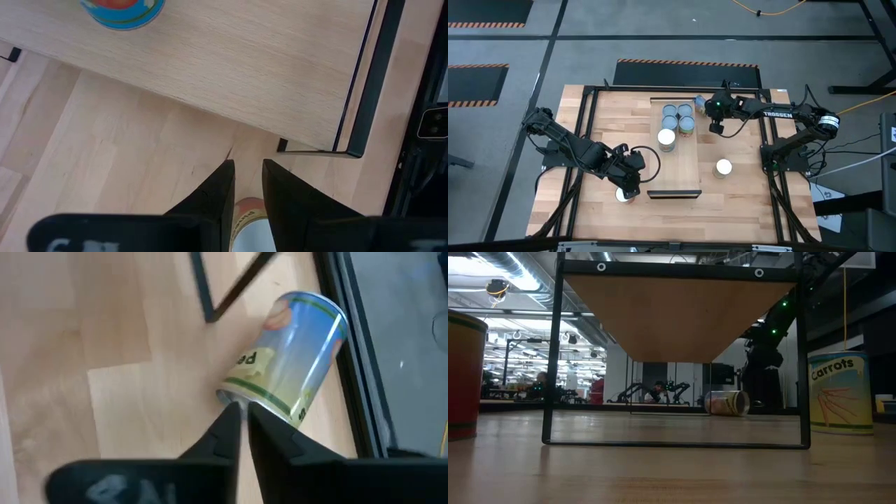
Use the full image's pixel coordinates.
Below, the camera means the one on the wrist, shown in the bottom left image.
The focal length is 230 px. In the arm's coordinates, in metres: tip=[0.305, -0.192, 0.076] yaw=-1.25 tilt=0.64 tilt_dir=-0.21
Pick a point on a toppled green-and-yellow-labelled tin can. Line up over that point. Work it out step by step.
Toppled green-and-yellow-labelled tin can: at (290, 357)
Where the gripper would land: (198, 417)
Offset right in the image ≈ 0.055 m
Offset up in the image ≈ 0.044 m
Image right, in the arm's axes = (cos(yaw), sin(yaw)) = (cos(-1.25), sin(-1.25)) = (0.315, -0.949)
Image up, in the arm's axes = (-sin(yaw), cos(yaw)) = (0.949, 0.315)
Move = offset right · image right + offset up · image up = 0.055 · (0.315, -0.949) + 0.044 · (0.949, 0.315) = (0.059, -0.038) m
New position = tip + move = (0.305, -0.192) + (0.059, -0.038) = (0.364, -0.230) m
Distance to move = √(0.059² + (-0.038)²) = 0.070 m
Lined up before the move (within 0.02 m)? 0.070 ≥ 0.02, so no
